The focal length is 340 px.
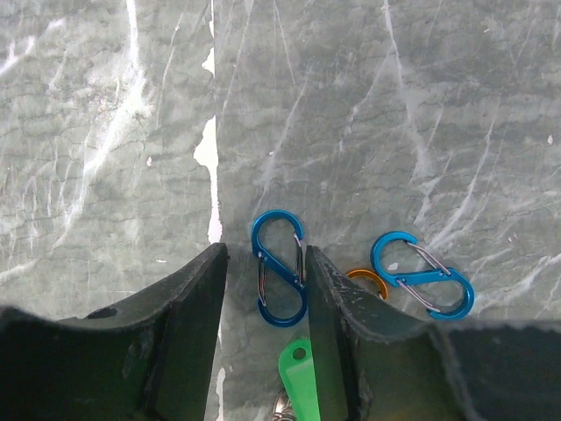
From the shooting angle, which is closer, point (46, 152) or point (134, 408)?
point (134, 408)

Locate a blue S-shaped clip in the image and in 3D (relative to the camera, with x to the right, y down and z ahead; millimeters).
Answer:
(280, 267), at (1, 24, 153)

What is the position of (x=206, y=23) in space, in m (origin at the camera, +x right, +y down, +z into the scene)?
(-0.031, -0.081, 0.146)

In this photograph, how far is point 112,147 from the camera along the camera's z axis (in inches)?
5.94

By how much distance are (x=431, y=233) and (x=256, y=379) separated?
104 mm

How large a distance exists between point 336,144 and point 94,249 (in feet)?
0.388

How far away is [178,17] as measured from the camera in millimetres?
146

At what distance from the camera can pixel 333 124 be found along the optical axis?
149 millimetres

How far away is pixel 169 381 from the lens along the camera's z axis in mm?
78

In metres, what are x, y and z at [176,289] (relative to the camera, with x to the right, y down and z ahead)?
(-0.028, 0.021, 0.093)

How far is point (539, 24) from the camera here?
0.144 meters

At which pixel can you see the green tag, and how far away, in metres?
(298, 373), 0.151 metres

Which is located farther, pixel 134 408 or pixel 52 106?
pixel 52 106

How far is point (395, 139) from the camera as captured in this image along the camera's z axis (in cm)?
14.9

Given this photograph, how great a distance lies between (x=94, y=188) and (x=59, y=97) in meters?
0.042

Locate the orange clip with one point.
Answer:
(368, 281)

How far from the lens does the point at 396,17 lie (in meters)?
0.145

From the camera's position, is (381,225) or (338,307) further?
(381,225)

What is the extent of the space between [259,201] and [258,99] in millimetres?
44

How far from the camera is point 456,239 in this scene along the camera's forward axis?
15.2 centimetres
